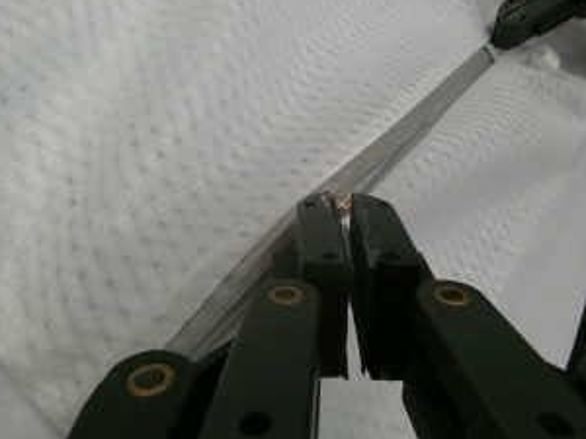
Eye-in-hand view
pixel column 108, row 176 camera depth	0.124m
camera depth of pixel column 114, row 116	0.130m
pixel column 391, row 127 depth estimate	0.184m
